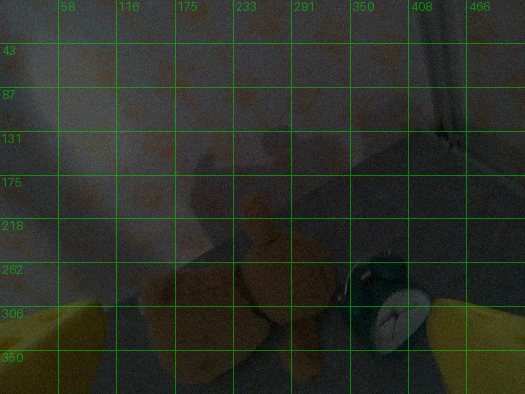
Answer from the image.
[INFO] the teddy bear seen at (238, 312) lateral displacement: Left by 3 centimetres
